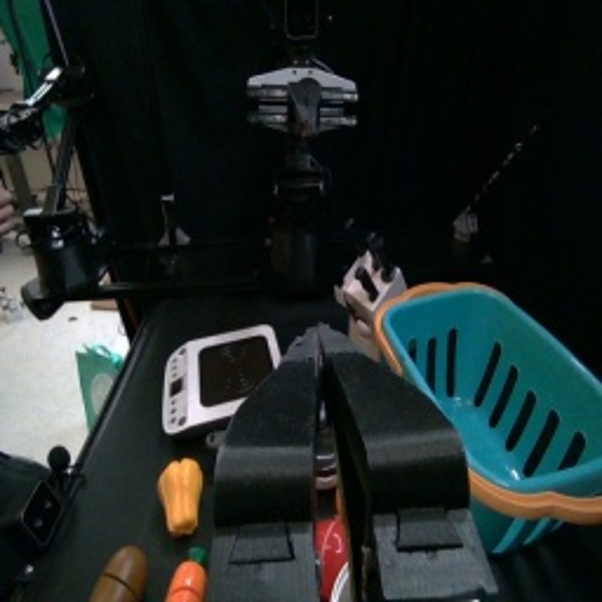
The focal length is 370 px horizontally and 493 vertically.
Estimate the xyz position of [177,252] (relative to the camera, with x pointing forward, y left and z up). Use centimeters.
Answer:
(97.5, 32.5, 9.7)

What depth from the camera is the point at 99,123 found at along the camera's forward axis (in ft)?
2.84

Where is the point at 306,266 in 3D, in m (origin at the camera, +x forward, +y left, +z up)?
(0.789, -0.014, 0.056)

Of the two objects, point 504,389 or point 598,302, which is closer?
point 504,389

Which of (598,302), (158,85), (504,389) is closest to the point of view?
(504,389)

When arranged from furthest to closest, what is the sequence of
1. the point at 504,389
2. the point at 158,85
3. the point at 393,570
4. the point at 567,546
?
the point at 158,85 → the point at 504,389 → the point at 567,546 → the point at 393,570

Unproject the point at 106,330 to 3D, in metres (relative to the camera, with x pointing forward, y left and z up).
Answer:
(2.179, 1.148, -0.127)

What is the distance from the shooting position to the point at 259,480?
0.07m

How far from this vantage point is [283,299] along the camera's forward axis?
81.6cm

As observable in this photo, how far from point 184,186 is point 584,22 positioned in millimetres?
861

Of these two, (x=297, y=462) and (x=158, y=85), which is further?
(x=158, y=85)

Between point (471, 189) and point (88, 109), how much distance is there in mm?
969

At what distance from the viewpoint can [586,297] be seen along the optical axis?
65.9 centimetres

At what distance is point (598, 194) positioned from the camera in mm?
628

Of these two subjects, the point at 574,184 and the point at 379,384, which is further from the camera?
the point at 574,184

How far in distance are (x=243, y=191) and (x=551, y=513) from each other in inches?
32.26

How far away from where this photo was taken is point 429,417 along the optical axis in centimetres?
7.9

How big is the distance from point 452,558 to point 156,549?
435 millimetres

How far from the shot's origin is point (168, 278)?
891mm

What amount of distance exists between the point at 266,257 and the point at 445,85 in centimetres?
54.1

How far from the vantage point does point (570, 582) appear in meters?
0.37

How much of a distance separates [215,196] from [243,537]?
943 mm

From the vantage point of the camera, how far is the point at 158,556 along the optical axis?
409 mm
